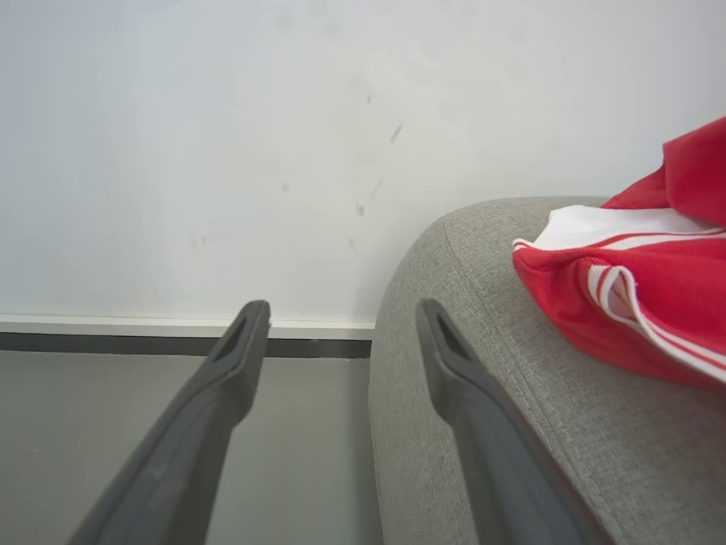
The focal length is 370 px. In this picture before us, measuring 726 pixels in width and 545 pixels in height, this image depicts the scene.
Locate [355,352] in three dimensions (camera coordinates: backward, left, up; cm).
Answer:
(-55.9, 1.0, -12.2)

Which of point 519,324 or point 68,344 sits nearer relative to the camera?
point 519,324

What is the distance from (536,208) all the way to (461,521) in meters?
0.217

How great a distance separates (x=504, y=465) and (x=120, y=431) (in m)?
0.530

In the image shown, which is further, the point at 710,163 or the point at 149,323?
the point at 149,323

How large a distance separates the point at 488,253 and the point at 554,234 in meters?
0.047

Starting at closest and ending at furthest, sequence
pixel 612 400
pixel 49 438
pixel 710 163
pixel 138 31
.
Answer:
pixel 612 400
pixel 710 163
pixel 138 31
pixel 49 438

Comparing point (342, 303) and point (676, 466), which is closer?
point (676, 466)

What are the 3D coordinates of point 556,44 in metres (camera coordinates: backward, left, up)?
(-0.369, -0.190, 0.223)

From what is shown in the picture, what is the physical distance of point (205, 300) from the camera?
50.7 cm

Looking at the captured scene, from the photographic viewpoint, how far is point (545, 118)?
0.404 metres

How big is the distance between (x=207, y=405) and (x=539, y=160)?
0.452 meters

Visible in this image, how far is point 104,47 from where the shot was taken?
35.1 centimetres

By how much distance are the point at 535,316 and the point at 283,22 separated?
343 mm

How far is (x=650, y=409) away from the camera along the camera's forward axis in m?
0.129

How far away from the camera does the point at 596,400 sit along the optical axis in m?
0.139

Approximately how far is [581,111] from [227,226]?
1.376 feet

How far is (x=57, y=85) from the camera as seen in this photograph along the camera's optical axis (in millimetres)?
364

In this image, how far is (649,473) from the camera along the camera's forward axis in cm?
11.4

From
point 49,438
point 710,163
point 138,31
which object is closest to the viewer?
point 710,163

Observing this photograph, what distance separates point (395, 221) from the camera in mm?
458

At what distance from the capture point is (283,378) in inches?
20.93

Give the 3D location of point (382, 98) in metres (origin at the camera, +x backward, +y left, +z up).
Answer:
(-0.388, -0.020, 0.178)
